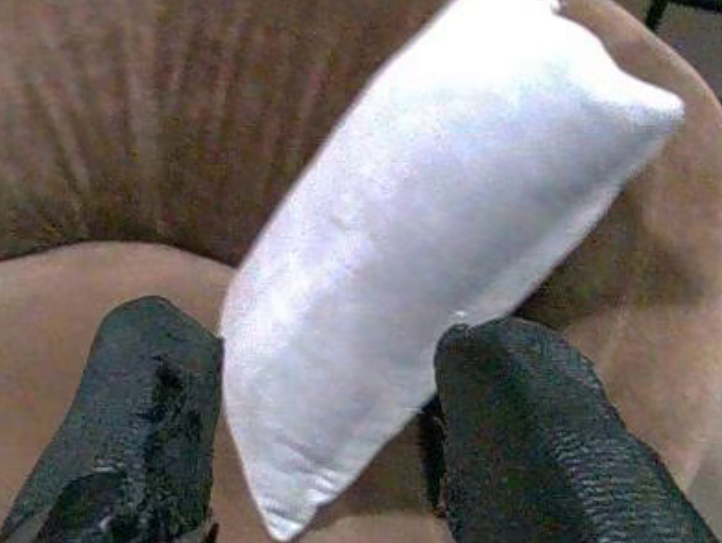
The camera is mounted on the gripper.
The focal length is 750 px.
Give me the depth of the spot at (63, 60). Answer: The camera sees the spot at (63, 60) at a depth of 76 cm.
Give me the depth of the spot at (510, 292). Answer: The camera sees the spot at (510, 292) at a depth of 50 cm.
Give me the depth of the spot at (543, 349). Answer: The camera sees the spot at (543, 349) at a depth of 10 cm.
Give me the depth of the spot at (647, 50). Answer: The camera sees the spot at (647, 50) at a depth of 66 cm.
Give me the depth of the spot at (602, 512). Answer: The camera sees the spot at (602, 512) at a depth of 7 cm.
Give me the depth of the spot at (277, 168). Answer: The camera sees the spot at (277, 168) at a depth of 78 cm.
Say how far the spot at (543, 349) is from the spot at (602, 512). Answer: The spot at (543, 349) and the spot at (602, 512) are 3 cm apart.
